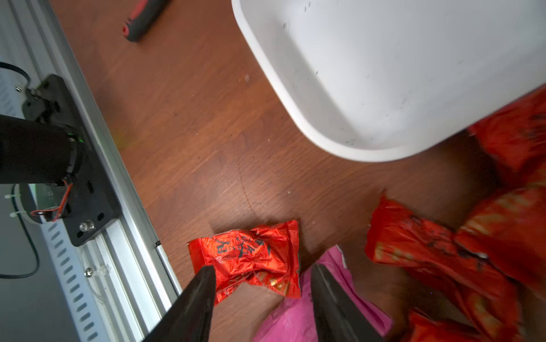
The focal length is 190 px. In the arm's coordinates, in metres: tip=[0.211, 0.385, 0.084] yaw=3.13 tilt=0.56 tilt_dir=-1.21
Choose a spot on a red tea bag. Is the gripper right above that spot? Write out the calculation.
Red tea bag: at (250, 254)
Where the gripper would land: (282, 240)
Gap right in the picture: about -0.025 m
Gap up in the picture: about -0.009 m
Picture right, in the arm's axes = (cos(yaw), sin(yaw)) = (cos(3.13), sin(3.13)) = (-1.000, 0.012)
Picture up, in the arm's axes = (-sin(yaw), cos(yaw)) = (-0.012, -1.000)
Move = gap right * picture right + gap up * picture up = -0.025 * (-1.000, 0.012) + (-0.009) * (-0.012, -1.000) = (0.025, 0.009) m
Goal = tip + move = (0.211, 0.385) + (0.025, 0.009) = (0.236, 0.394) m
Distance to move = sqrt(0.025^2 + 0.009^2) = 0.027 m
Lined up (within 0.02 m)? 0.027 >= 0.02, so no
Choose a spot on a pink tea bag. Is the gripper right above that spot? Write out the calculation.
Pink tea bag: at (295, 319)
Where the gripper would land: (282, 240)
Gap right in the picture: about 0.011 m
Gap up in the picture: about -0.047 m
Picture right, in the arm's axes = (cos(yaw), sin(yaw)) = (cos(3.13), sin(3.13)) = (-1.000, 0.012)
Picture up, in the arm's axes = (-sin(yaw), cos(yaw)) = (-0.012, -1.000)
Move = gap right * picture right + gap up * picture up = 0.011 * (-1.000, 0.012) + (-0.047) * (-0.012, -1.000) = (-0.010, 0.047) m
Goal = tip + move = (0.211, 0.385) + (-0.010, 0.047) = (0.201, 0.432) m
Distance to move = sqrt((-0.010)^2 + 0.047^2) = 0.048 m
Lined up (within 0.02 m)? 0.048 >= 0.02, so no
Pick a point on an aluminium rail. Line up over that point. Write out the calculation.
Aluminium rail: at (124, 207)
Where the gripper would land: (282, 240)
Gap right in the picture: about -0.179 m
Gap up in the picture: about 0.016 m
Picture right, in the arm's axes = (cos(yaw), sin(yaw)) = (cos(3.13), sin(3.13)) = (-1.000, 0.012)
Picture up, in the arm's axes = (-sin(yaw), cos(yaw)) = (-0.012, -1.000)
Move = gap right * picture right + gap up * picture up = -0.179 * (-1.000, 0.012) + 0.016 * (-0.012, -1.000) = (0.179, -0.018) m
Goal = tip + move = (0.211, 0.385) + (0.179, -0.018) = (0.390, 0.367) m
Distance to move = sqrt(0.179^2 + (-0.018)^2) = 0.180 m
Lined up before the move (within 0.02 m)? 0.180 >= 0.02, so no
